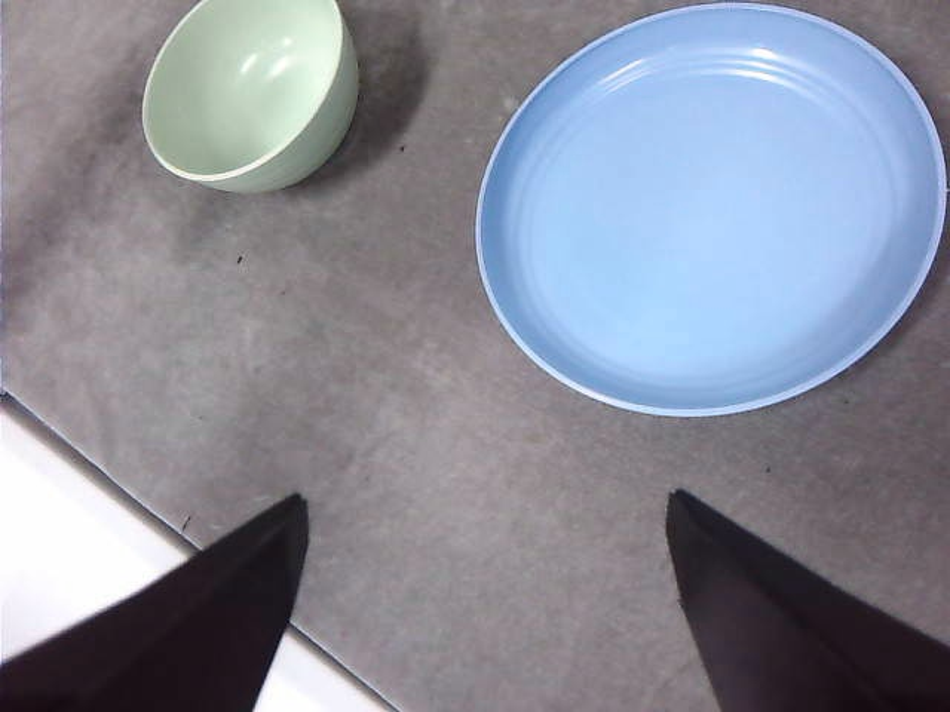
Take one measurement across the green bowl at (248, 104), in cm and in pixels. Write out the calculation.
Real size ≈ 13.1 cm
Edge pixels: (144, 96), (355, 96)
Size in pixels = 355 - 144 = 211 px
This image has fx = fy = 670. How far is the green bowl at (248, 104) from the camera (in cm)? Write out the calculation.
Distance from the camera = focal length × real size / size in pixels = 670 × 13.1 / 211 = 41.6 cm
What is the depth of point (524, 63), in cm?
38.1
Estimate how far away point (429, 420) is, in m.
0.345
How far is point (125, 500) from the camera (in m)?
0.399
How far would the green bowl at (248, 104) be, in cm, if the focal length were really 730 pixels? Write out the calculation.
Distance from the camera = focal length × real size / size in pixels = 730 × 13.1 / 211 = 45.3 cm
